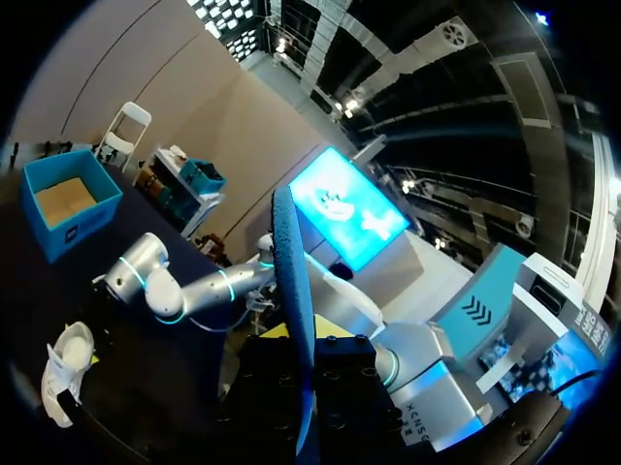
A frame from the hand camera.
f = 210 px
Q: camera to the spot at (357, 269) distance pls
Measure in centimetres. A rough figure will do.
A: About 174cm.
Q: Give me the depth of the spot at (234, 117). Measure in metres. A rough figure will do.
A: About 1.99m.
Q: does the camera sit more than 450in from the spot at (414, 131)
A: Nope.
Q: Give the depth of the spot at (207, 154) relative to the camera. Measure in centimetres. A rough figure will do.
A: About 208cm.
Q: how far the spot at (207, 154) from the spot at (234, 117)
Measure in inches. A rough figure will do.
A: About 21in.
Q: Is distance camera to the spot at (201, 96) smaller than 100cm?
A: Nope.
